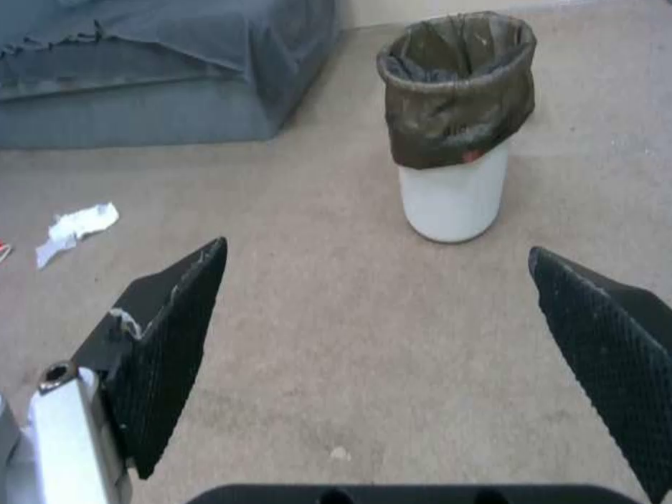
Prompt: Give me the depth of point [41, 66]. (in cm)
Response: 117.4

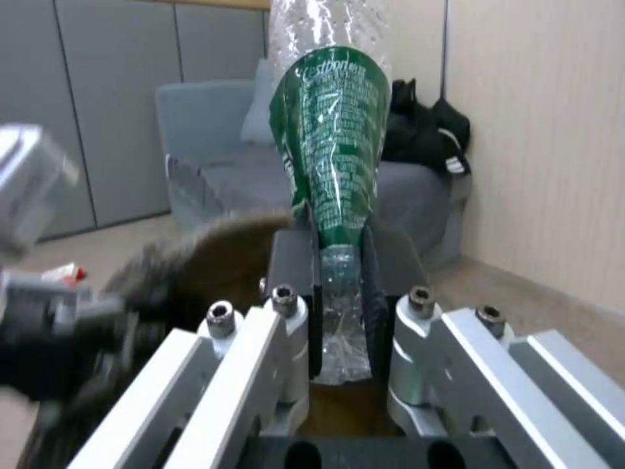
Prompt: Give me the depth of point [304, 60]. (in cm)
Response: 12.4

